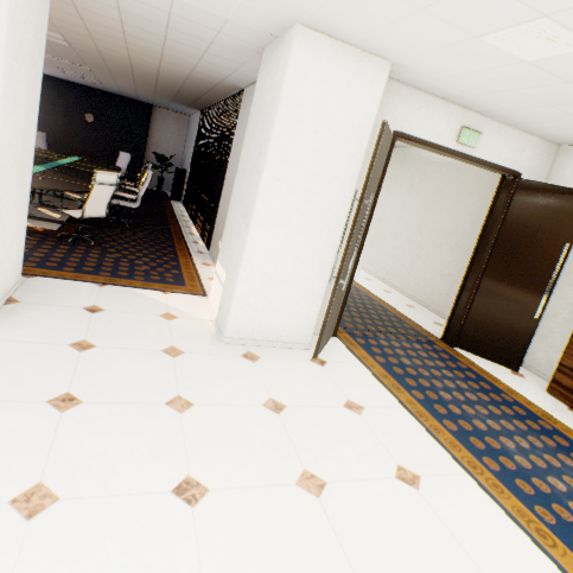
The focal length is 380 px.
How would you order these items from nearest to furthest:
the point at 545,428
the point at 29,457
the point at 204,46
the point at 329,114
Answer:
the point at 29,457
the point at 329,114
the point at 545,428
the point at 204,46

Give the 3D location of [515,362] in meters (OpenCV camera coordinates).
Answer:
(3.05, 0.99, 5.29)

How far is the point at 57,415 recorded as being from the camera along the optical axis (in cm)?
239

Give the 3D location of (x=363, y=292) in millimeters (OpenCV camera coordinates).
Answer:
(1448, 86, 7281)

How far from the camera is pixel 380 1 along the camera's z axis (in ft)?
7.85

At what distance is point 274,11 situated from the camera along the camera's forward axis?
2910 mm

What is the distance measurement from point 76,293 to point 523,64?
4.62m

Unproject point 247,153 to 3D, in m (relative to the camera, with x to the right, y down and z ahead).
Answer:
(-0.43, -1.44, 3.97)

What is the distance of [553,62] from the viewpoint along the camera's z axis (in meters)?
2.69

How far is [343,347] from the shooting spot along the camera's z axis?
460 cm

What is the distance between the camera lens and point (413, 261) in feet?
25.8

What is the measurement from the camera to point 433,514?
2508 millimetres

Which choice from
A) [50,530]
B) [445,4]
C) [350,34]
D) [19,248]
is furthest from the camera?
[19,248]

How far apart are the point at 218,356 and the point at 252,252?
104cm

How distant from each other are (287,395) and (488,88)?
11.1 feet

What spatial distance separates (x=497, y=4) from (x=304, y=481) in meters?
3.07

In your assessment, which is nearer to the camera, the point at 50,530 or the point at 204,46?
the point at 50,530

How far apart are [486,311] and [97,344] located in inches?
191

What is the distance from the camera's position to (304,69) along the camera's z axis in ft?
10.5

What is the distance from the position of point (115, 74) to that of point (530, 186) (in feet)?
28.0

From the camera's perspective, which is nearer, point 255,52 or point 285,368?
point 285,368

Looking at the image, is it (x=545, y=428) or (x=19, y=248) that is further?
(x=545, y=428)

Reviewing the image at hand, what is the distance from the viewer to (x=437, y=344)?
553 cm
